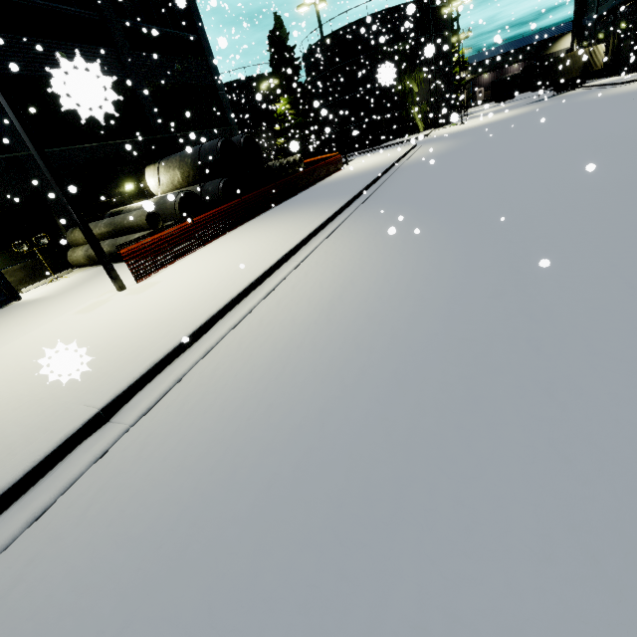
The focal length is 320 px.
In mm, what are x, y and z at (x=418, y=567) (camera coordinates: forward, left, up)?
(1934, -607, -1514)

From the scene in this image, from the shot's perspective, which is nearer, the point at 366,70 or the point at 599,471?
the point at 599,471

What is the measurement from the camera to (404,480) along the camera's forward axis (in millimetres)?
2424

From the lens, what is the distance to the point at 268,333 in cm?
499

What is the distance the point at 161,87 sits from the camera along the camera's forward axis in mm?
20469

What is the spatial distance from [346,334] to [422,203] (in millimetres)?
6996

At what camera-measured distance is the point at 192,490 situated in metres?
2.83

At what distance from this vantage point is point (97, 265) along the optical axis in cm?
1478

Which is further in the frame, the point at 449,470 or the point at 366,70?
the point at 366,70

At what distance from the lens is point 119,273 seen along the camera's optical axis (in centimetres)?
1181

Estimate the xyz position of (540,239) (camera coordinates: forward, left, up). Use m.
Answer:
(5.40, -3.77, 1.34)

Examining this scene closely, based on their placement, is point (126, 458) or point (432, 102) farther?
point (432, 102)

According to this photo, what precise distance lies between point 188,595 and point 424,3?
4868 centimetres

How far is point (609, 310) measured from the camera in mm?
3465

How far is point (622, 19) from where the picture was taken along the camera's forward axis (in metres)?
36.4

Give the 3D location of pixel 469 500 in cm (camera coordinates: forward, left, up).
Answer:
(219, -104, -125)

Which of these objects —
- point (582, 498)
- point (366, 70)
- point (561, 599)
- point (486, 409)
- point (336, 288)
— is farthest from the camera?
point (366, 70)

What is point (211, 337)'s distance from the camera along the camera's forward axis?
205 inches

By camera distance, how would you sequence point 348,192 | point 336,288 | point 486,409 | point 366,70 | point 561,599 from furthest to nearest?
point 366,70, point 348,192, point 336,288, point 486,409, point 561,599

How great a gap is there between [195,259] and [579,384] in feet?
31.5

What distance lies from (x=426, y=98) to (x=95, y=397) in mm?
45523

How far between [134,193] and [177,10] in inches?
557

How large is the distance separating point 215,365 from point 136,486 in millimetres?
1824
